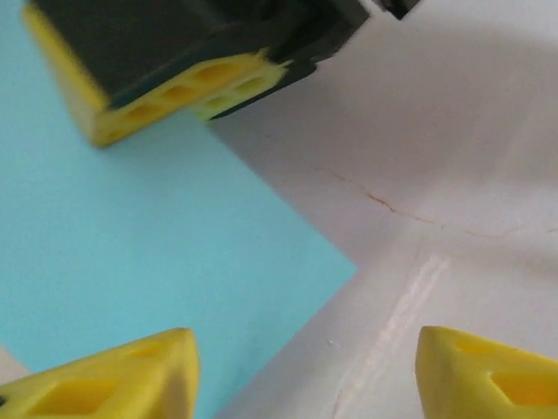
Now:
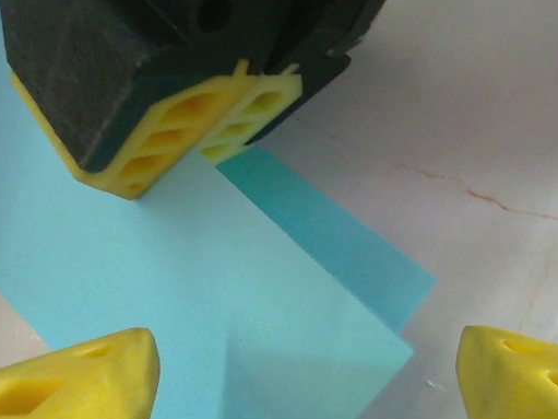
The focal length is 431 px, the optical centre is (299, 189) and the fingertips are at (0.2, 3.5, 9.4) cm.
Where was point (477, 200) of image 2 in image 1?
[373, 201]
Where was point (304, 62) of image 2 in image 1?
[296, 61]
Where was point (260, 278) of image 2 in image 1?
[219, 238]
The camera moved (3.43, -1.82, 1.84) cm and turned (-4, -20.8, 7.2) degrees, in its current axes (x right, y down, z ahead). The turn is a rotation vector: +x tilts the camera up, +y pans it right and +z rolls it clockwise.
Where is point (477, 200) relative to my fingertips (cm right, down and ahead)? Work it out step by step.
Match in image 1: (373, 201)
Lens distortion: small
With the camera's turn undone = (373, 201) rotated by (4, 20.8, -7.2) degrees = (552, 149)
Disparity in x = 552 − 477 = 75 px
Pixels from centre = 552 − 299 = 253 px
Depth = (focal length × move right − pixels from centre × move ahead) ÷ disparity = (431 × 3.43 − 253 × 1.84) ÷ 75 = (1478.33 − 465.52) ÷ 75 = 1012.81 ÷ 75 = 13.5 cm
Right of the camera = (x − centre x) × depth ÷ focal length = (477 − 299) × 13.5 ÷ 431 = 5.6 cm
Down from the camera = (y − centre y) × depth ÷ focal length = (200 − 189) × 13.5 ÷ 431 = 0.3 cm
From the fingertips = (right, down, depth) − fingertips = (5.6, 0.3, 13.5) − (0.2, 3.5, 9.4) = (5.4, -3.2, 4.1) cm
Between the fingers? no
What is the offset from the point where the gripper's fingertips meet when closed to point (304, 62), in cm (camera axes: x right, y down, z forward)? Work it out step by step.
Match in image 1: (296, 61)
Lens distortion: small
With the camera's turn undone = (296, 61) rotated by (4, 20.8, -7.2) degrees = (441, 10)
Disparity in x = 441 − 304 = 137 px
Pixels from centre = 441 − 299 = 142 px
Depth = (focal length × move right − pixels from centre × move ahead) ÷ disparity = (431 × 3.43 − 142 × 1.84) ÷ 137 = (1478.33 − 261.28) ÷ 137 = 1217.05 ÷ 137 = 8.9 cm
Right of the camera = (x − centre x) × depth ÷ focal length = (304 − 299) × 8.9 ÷ 431 = 0.1 cm
Down from the camera = (y − centre y) × depth ÷ focal length = (62 − 189) × 8.9 ÷ 431 = -2.6 cm
From the fingertips = (right, down, depth) − fingertips = (0.1, -2.6, 8.9) − (0.2, 3.5, 9.4) = (-0.1, -6.1, -0.5) cm
Between the fingers? no
